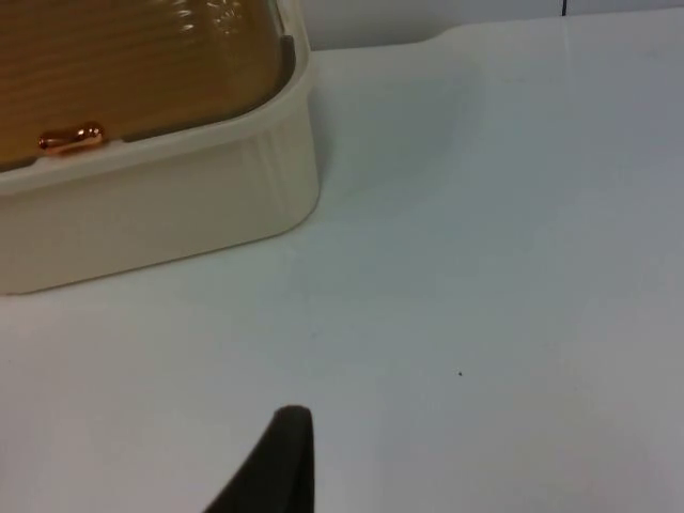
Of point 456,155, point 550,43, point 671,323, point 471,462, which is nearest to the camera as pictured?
point 471,462

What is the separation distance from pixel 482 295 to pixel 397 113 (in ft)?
0.80

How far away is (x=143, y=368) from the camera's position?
0.49 metres

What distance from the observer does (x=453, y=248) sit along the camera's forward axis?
51.4cm

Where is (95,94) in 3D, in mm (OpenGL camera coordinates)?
(-165, 122, -444)

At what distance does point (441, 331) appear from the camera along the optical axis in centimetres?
46.4

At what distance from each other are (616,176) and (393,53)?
291 mm

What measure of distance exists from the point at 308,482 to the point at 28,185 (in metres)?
0.41

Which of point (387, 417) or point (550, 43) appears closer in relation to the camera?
point (387, 417)

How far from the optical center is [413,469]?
399 millimetres

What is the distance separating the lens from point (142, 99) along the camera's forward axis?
0.45m

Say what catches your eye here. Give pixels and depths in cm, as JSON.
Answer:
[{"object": "lid", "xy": [128, 75], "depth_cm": 44.4}, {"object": "box", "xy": [161, 220], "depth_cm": 51.0}]

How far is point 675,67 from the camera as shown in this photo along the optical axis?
0.62 m

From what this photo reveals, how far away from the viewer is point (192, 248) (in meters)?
0.54

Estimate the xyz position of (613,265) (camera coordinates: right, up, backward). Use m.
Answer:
(0.199, 0.007, -0.477)

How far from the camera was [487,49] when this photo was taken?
0.69m

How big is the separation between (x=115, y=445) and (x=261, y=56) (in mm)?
289

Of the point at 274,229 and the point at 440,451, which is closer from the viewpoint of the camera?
the point at 440,451
